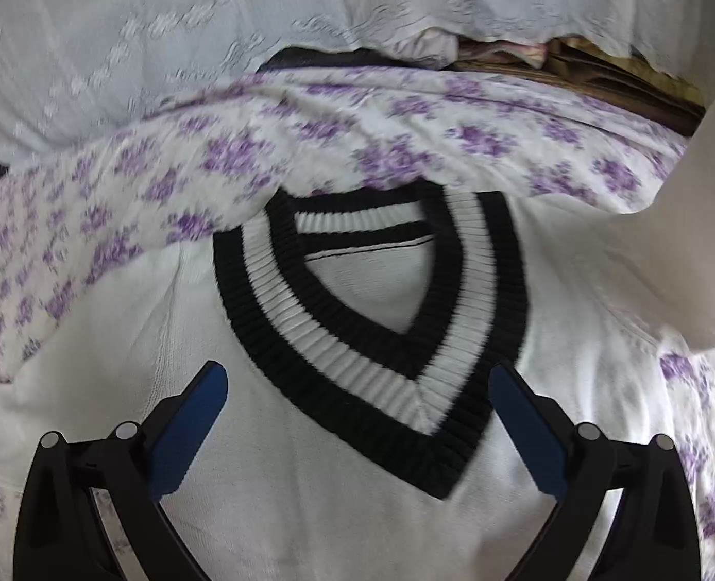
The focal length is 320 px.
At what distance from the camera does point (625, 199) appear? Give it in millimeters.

224 mm

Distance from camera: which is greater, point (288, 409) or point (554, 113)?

Point (554, 113)

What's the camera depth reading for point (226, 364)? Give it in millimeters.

177 mm

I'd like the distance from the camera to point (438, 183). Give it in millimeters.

243 mm

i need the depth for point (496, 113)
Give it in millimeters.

269 mm

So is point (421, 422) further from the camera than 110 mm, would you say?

Yes

